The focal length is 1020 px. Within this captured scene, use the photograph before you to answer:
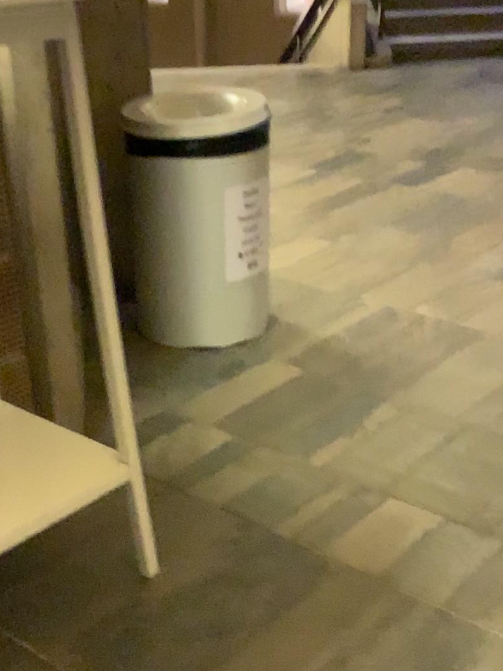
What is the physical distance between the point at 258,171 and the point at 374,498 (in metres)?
1.20

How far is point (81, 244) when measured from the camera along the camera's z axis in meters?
2.20

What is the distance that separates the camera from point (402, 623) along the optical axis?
1997 millimetres

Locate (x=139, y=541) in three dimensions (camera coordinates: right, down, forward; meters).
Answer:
(-0.24, 0.44, 2.16)

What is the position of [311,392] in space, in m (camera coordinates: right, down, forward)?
(0.17, 0.17, 2.95)

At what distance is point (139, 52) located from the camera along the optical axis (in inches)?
133

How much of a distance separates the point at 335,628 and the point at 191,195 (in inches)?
58.6

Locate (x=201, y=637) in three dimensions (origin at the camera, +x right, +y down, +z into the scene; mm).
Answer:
(-98, 590, 1966)

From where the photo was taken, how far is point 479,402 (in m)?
2.88

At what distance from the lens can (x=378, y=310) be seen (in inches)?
138

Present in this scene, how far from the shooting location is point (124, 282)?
3557 millimetres

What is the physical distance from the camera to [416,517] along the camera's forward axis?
2.34m

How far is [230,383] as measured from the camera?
3.02 metres

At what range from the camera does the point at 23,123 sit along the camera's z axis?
2263 millimetres
